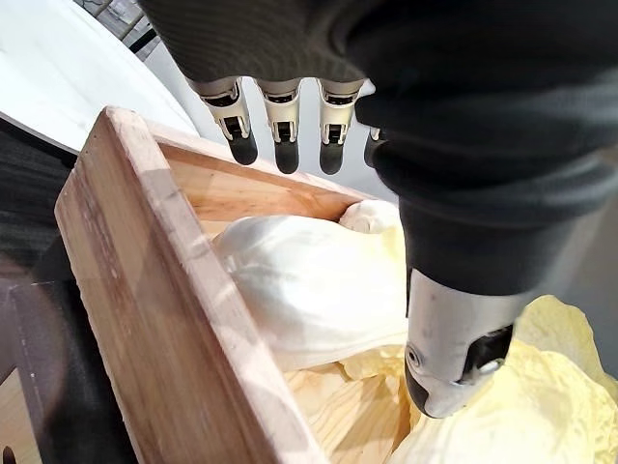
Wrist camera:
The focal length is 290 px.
Q1. How far off is the spot at 429,326 from the spot at 173,50 (millimetres)? Roughly is fine. Digits only.
A1. 103

Q2. How much is the distance from the spot at 142,380 to the spot at 233,50 (millimetres)? Roughly is fine. Digits only.
A2. 106

Q3. depth from camera for the spot at 173,50
Answer in millimetres. Roughly is fine. Digits only.
A3. 79

Q4. Roughly how far is the spot at 131,79 from the spot at 409,242 in the actual scene (millimetres)? Roughly is fine. Digits only.
A4. 1009

Q5. Tell me the distance from the camera to the spot at 409,242. Answer in millimetres. Roughly is fine. Digits only.
A5. 75

Q6. What's the distance from my viewpoint to the spot at 233,50 (millimetres)? Roughly is fine. Digits only.
A6. 75

